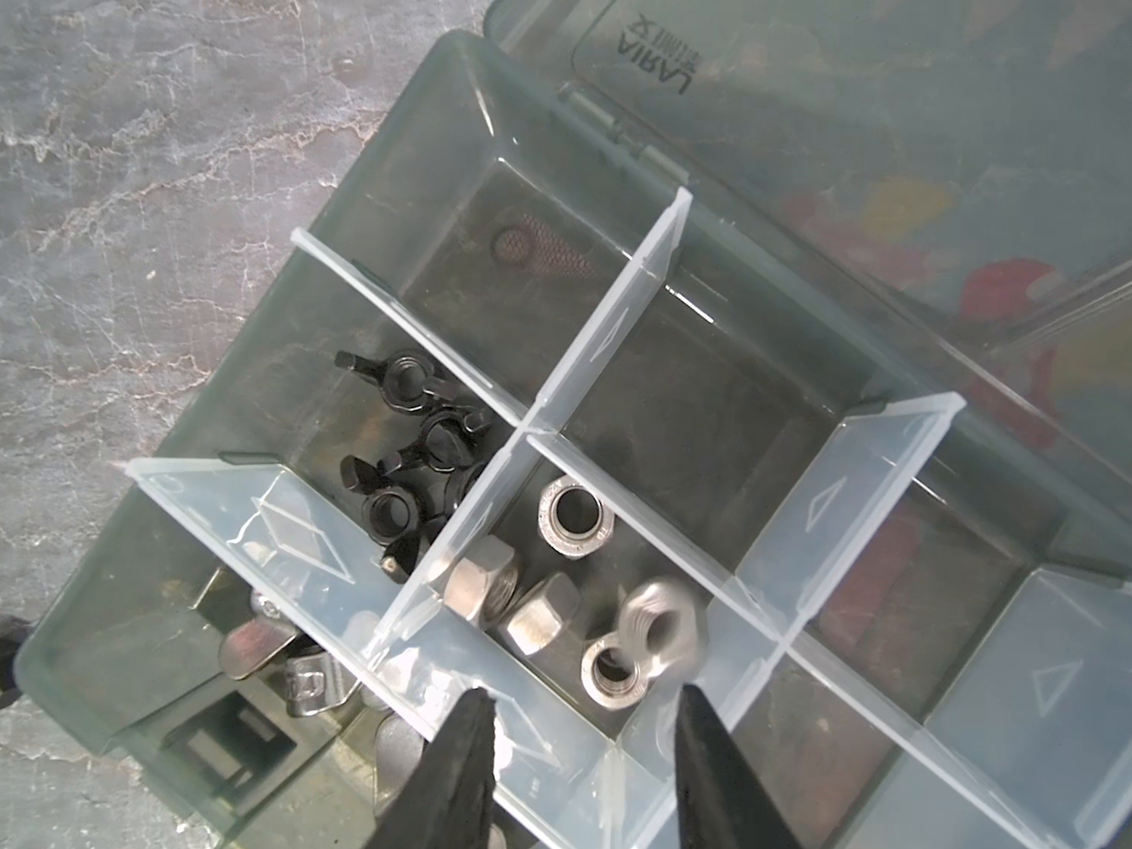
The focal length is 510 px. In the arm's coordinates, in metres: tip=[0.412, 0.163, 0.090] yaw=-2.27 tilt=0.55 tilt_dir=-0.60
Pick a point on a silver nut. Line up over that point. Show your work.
Silver nut: pixel (575, 518)
Where the gripper would land: (600, 627)
Error right in the image ≈ -0.009 m
Error up in the image ≈ 0.032 m
Image right, in the arm's axes = (cos(yaw), sin(yaw)) = (cos(-2.27), sin(-2.27)) = (-0.644, -0.765)
Image up, in the arm's axes = (-sin(yaw), cos(yaw)) = (0.765, -0.644)
Move = error right · image right + error up · image up = -0.009 · (-0.644, -0.765) + 0.032 · (0.765, -0.644) = (0.030, -0.014) m
Target = tip + move = (0.412, 0.163) + (0.030, -0.014) = (0.442, 0.149) m
Length of the move = √(0.030² + (-0.014)²) = 0.033 m
Lined up before the move (within 0.02 m)? 0.033 ≥ 0.02, so no
